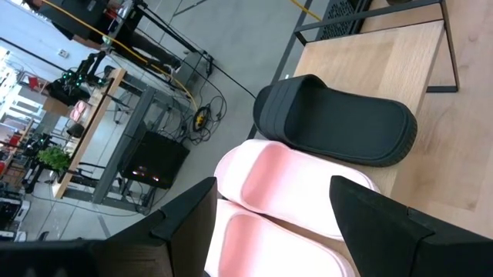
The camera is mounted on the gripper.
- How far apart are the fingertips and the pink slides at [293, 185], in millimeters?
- 198mm
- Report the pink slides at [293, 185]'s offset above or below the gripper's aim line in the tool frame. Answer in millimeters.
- 97mm down
